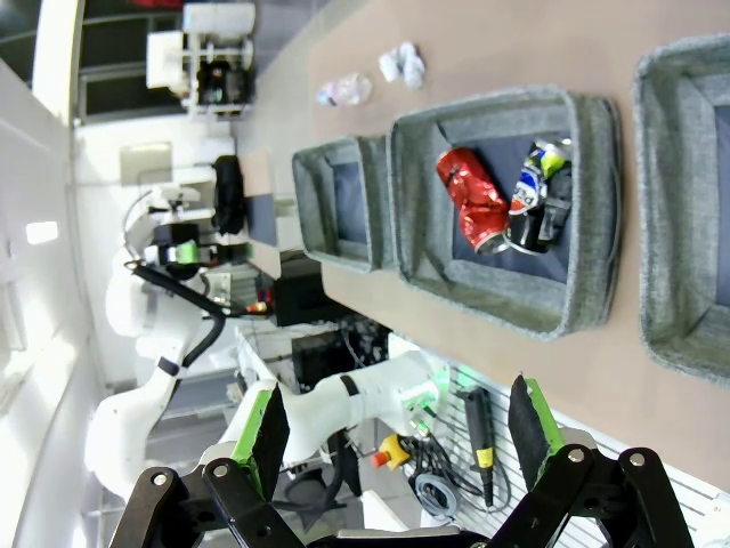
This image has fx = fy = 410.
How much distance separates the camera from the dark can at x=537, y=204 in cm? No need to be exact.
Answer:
Around 37 cm.
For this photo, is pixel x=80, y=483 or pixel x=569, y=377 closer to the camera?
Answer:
Pixel x=569, y=377.
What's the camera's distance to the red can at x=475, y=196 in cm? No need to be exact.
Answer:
Around 46 cm.
